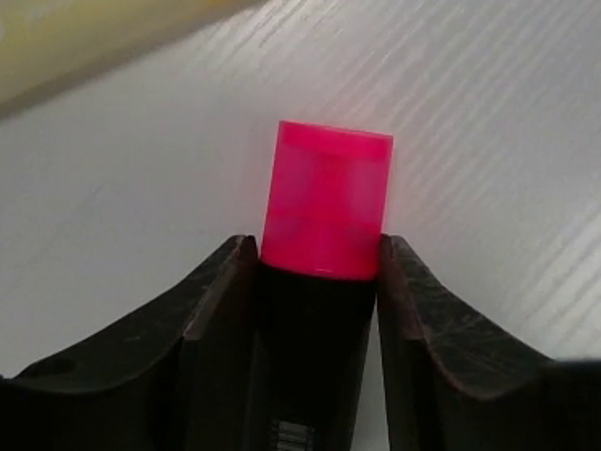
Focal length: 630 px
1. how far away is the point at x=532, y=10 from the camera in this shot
146 millimeters
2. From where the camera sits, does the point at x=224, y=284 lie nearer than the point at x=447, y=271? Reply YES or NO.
YES
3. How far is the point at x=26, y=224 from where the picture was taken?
160 millimeters
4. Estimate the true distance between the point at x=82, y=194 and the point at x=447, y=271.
92 millimeters
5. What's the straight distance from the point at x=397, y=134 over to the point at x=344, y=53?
23 millimeters
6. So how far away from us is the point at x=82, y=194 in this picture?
158 millimeters
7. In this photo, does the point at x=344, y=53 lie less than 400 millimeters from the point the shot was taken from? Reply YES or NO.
YES
